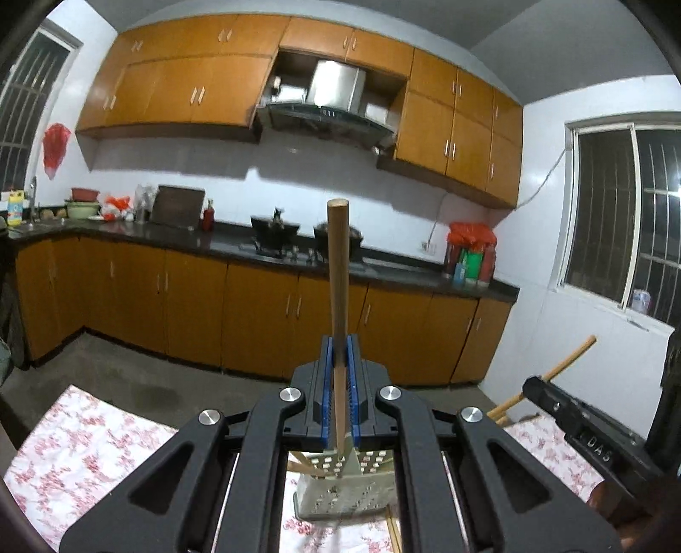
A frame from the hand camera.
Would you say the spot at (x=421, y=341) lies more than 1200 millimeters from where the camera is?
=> Yes.
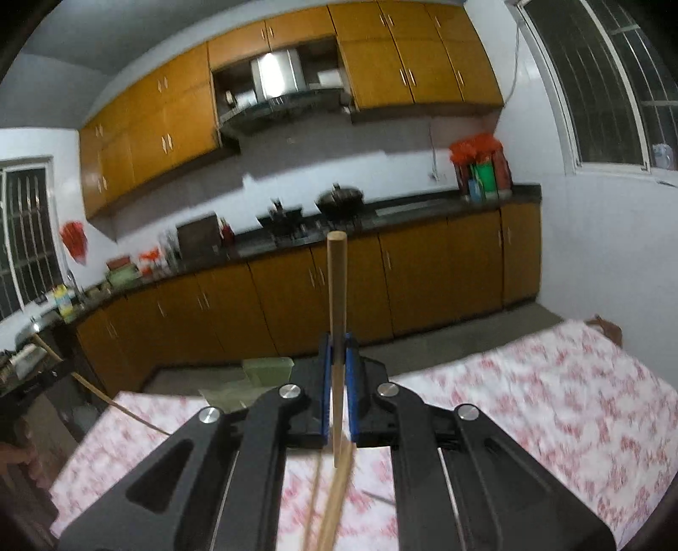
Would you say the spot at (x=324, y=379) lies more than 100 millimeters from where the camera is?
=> No.
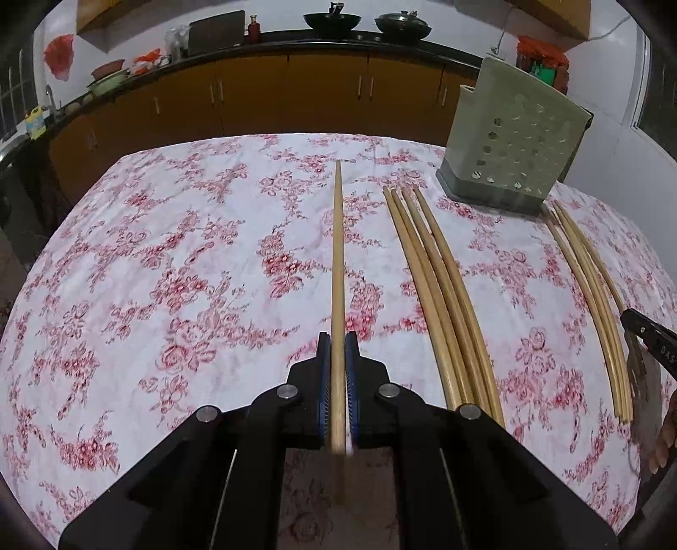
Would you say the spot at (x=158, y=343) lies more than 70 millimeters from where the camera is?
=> Yes.
